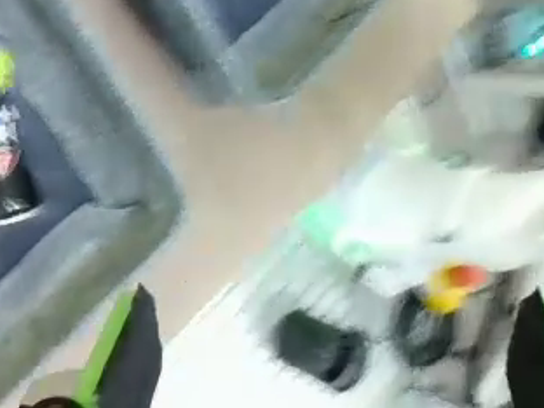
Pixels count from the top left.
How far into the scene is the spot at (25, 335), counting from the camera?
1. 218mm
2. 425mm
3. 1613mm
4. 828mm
2
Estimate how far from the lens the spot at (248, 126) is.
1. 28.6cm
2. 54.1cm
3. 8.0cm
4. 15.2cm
2
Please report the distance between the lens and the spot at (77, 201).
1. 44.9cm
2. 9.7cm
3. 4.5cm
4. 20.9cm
1
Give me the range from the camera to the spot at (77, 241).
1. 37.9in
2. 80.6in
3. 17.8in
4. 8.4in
3
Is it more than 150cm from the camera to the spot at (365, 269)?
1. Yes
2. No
2
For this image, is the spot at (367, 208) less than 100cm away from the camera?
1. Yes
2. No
1
